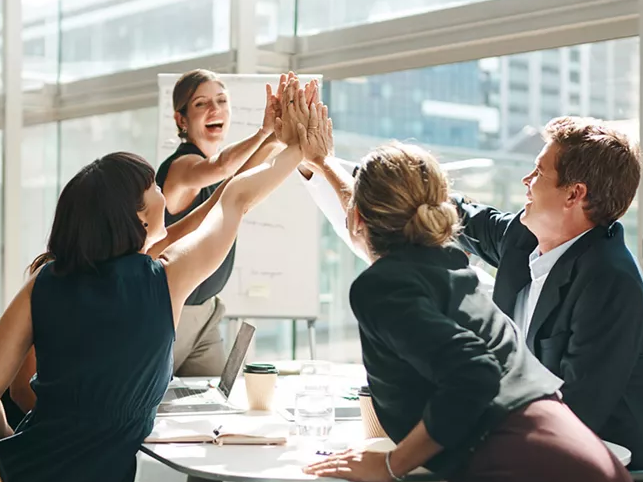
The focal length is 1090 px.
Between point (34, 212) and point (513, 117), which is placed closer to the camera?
point (513, 117)

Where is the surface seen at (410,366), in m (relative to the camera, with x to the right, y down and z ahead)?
(0.16, 0.23, 1.99)

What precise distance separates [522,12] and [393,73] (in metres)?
1.00

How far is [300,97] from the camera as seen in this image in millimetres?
3147

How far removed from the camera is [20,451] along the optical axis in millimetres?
2256

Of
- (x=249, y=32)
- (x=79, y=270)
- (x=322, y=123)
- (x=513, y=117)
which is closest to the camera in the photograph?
(x=79, y=270)

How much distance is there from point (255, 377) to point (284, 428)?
249 mm

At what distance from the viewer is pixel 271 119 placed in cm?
323

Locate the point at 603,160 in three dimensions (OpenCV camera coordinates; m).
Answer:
(0.65, -0.19, 2.53)

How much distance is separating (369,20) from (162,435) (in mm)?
4309

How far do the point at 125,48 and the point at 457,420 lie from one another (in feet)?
20.2

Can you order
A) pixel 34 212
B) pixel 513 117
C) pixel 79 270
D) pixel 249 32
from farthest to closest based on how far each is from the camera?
pixel 34 212 → pixel 249 32 → pixel 513 117 → pixel 79 270

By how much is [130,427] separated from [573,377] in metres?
0.97

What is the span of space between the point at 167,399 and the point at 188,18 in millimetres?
4701

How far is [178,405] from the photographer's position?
9.32 ft

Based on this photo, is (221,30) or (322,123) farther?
(221,30)

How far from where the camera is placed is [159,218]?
250cm

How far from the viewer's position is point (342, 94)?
654cm

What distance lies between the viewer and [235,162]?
140 inches

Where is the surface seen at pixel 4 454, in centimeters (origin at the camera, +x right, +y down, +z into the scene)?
(-66, 45, 226)

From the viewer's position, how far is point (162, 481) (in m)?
5.30

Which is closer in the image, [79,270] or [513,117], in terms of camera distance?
[79,270]

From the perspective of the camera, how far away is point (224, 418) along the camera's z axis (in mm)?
2691
